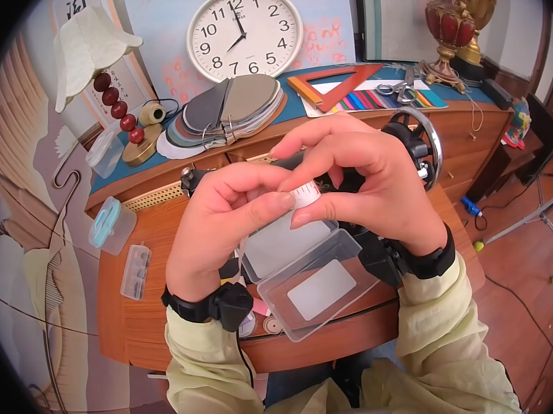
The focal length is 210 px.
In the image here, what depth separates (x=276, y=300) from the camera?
1.109ft

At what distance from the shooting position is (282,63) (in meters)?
0.503

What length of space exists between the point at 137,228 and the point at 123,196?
9.4 centimetres

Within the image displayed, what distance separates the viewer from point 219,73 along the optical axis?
50.9 centimetres

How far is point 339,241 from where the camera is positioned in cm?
36.8

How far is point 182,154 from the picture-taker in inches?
17.21

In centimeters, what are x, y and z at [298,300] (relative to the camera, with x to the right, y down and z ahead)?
(3.5, 15.7, 33.0)

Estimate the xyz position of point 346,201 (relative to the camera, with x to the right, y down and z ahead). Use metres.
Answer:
(0.047, -0.004, 0.138)

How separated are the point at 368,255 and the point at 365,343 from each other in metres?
0.188

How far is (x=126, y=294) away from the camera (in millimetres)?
372

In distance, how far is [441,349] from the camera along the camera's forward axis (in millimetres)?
159

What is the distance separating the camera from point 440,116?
1.318ft

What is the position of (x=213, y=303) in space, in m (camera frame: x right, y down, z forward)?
(-0.068, 0.101, 0.199)

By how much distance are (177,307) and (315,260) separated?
248 mm

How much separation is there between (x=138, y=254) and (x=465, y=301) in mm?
626

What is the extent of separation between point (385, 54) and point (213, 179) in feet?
2.377

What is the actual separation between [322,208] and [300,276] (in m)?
0.247

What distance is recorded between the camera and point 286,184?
0.139m
